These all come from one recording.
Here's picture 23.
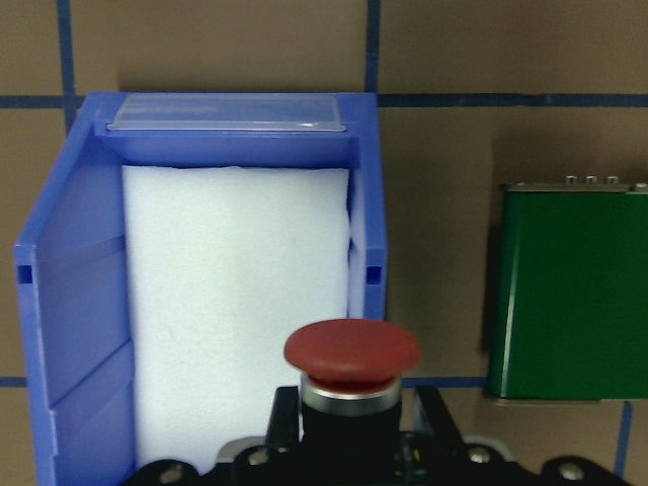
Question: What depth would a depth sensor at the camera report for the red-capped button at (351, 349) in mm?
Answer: 146

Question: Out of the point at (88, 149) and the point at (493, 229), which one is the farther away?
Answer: point at (493, 229)

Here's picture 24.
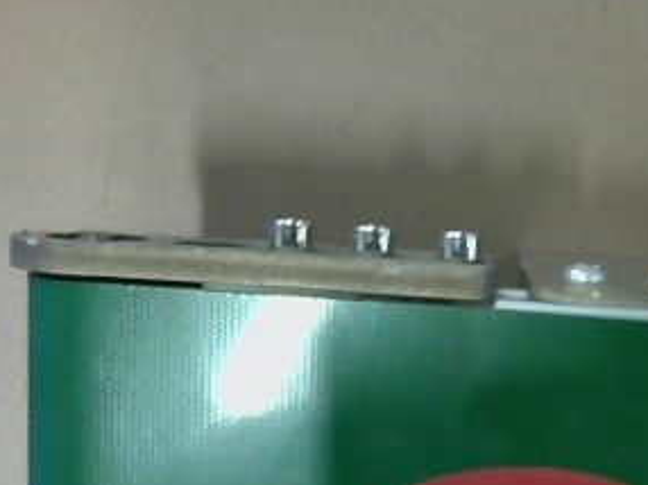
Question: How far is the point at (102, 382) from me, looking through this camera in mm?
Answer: 180

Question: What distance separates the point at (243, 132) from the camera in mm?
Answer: 245

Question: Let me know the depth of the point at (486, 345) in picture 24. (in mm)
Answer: 170

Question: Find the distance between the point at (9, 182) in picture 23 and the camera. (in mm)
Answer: 380

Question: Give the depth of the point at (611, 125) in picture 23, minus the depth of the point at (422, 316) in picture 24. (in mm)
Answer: 208

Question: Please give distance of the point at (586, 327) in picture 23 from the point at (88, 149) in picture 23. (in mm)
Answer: 365

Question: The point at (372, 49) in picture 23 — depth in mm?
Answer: 368

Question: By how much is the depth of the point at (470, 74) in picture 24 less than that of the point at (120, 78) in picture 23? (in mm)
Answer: 138

